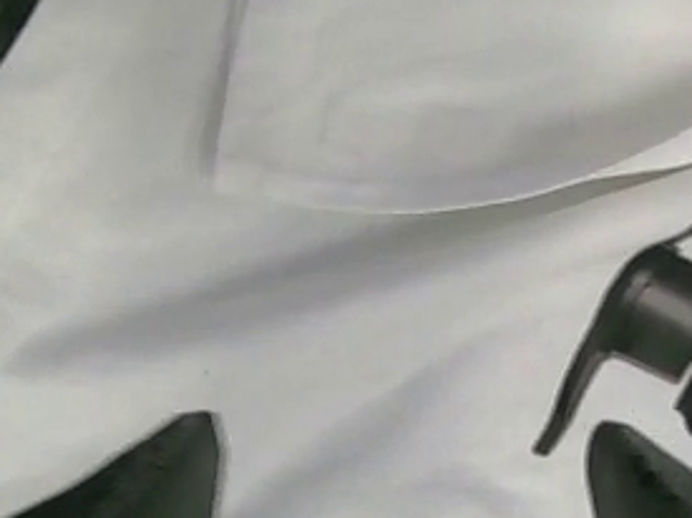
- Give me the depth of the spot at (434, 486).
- The spot at (434, 486) has a depth from the camera of 0.308 m.
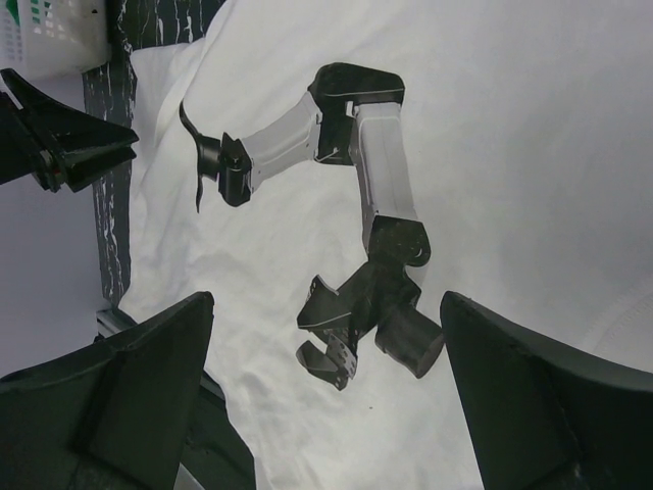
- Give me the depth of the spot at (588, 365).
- The spot at (588, 365) has a depth from the camera of 0.079 m.
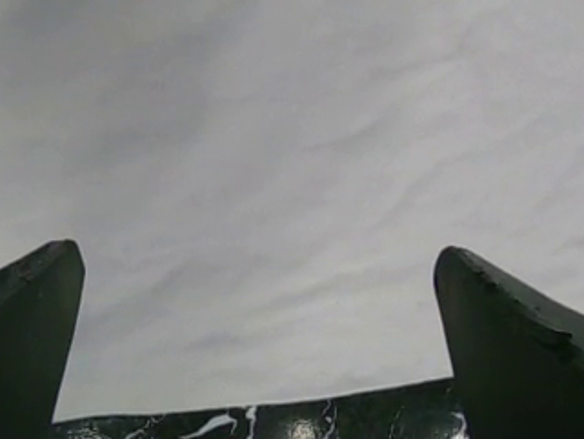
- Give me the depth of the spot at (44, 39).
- The spot at (44, 39) has a depth from the camera of 0.212 m.
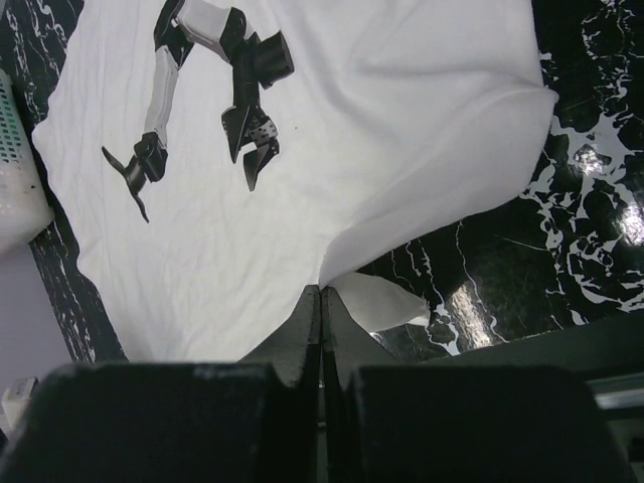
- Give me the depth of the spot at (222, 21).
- The spot at (222, 21) has a depth from the camera of 0.353 m.
